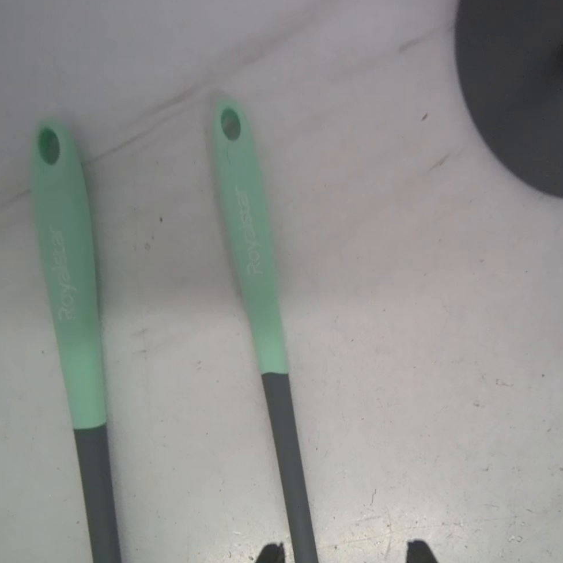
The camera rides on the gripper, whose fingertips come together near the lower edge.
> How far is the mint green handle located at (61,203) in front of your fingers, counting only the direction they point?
9.5 centimeters
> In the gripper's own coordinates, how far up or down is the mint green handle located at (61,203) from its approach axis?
up 6.4 centimeters
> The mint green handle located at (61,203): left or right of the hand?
left
